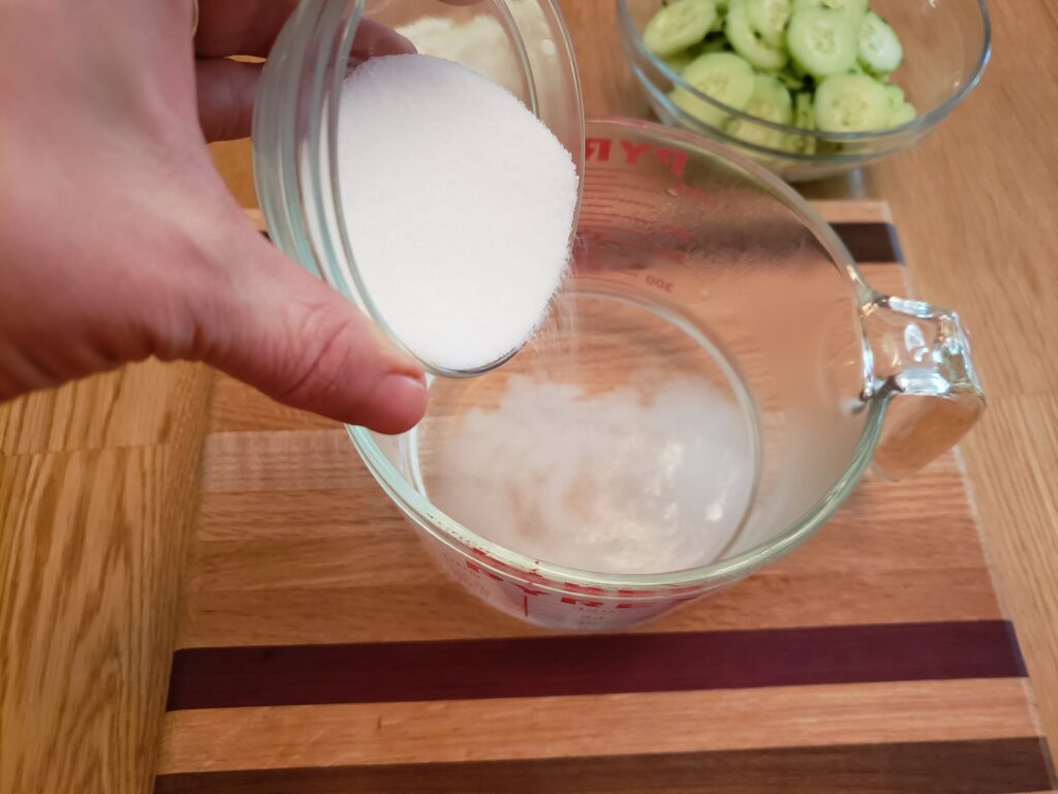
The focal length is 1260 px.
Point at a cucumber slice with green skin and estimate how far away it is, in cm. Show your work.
Position in the image: (851, 103)
Edges: (814, 102), (892, 107)
Span in pixels = √((892 − 814)² + (107 − 102)²) = 78 px
Real span ≈ 3.3 cm
Depth = focal length × real span / span in pixels = 1260 × 3.3 / 78 = 53.3 cm
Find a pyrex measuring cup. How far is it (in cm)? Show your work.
Position in the image: (661, 391)
Edges: (354, 444), (963, 338)
Span in pixels = √((963 − 354)² + (444 − 338)²) = 618 px
Real span ≈ 22.1 cm
Depth = focal length × real span / span in pixels = 1260 × 22.1 / 618 = 45.1 cm
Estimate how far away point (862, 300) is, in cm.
40.5
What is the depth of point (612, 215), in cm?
48.4
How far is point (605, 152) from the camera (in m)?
0.454
